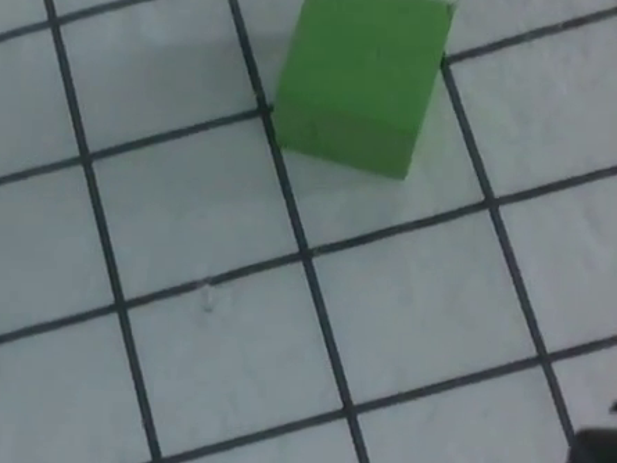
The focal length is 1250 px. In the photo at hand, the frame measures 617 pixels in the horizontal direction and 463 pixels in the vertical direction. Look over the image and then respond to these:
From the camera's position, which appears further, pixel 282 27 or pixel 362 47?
pixel 282 27

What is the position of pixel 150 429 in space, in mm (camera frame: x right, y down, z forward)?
(-39, 48, 305)

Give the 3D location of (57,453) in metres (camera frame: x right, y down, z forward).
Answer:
(-0.061, 0.055, 0.303)

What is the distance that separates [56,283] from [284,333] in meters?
0.059

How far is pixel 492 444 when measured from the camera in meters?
0.304

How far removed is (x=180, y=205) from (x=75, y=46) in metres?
0.054

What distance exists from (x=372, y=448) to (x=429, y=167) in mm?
72

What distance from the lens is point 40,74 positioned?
0.329m

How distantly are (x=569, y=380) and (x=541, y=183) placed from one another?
49 mm

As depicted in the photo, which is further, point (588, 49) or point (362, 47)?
point (588, 49)

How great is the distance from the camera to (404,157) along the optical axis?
12.08 inches

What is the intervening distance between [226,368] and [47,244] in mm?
56

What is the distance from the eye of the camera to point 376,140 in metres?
0.301

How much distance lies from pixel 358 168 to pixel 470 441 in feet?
0.238

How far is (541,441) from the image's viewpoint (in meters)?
0.305

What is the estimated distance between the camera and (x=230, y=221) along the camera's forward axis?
318mm

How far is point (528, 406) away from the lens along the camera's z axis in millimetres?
307

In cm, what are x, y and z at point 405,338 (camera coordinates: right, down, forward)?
(2.3, 2.6, 31.1)

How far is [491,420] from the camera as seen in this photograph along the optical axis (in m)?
0.306

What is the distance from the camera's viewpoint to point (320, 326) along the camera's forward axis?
0.311m
